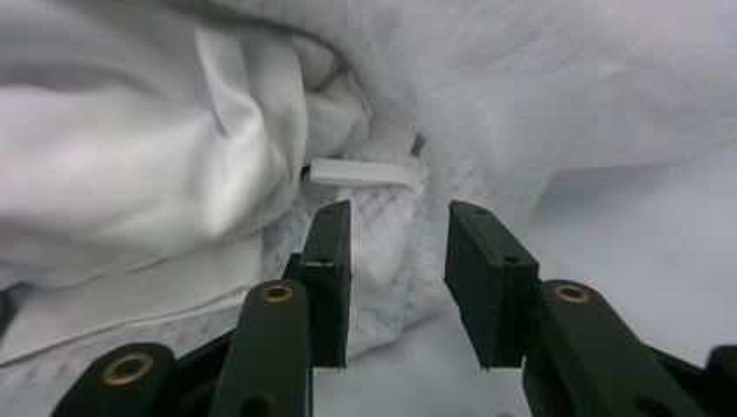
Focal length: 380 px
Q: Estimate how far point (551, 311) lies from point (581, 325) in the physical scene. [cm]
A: 0.5 centimeters
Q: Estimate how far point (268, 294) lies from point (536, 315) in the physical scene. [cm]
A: 4.8 centimeters
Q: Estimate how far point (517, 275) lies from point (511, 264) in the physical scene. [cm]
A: 0.2 centimeters
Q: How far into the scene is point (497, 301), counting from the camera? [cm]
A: 7.2 centimeters
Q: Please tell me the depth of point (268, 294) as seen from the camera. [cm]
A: 6.8 centimeters
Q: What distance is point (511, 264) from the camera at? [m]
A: 0.070 meters
